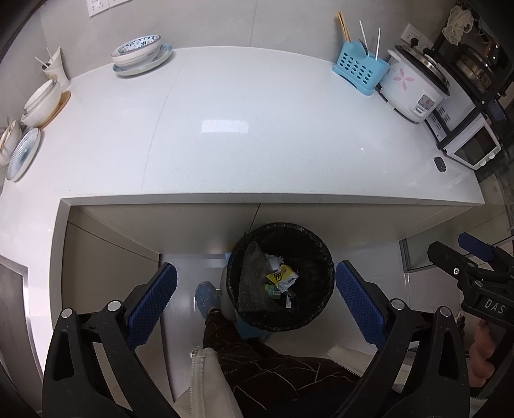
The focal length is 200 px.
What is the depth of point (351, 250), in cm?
117.9
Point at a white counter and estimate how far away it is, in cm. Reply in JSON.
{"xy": [243, 128], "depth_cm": 34.6}
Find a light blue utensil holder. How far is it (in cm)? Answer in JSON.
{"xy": [359, 69], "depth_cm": 42.8}
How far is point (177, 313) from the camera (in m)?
0.94
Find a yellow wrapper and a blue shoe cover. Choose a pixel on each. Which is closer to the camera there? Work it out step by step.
Yellow wrapper: at (282, 277), depth ~ 64.4 cm
Blue shoe cover: at (205, 297), depth ~ 95.9 cm
Compare the depths: 64.4 < 95.9
Answer: yellow wrapper
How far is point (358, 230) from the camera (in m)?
0.67
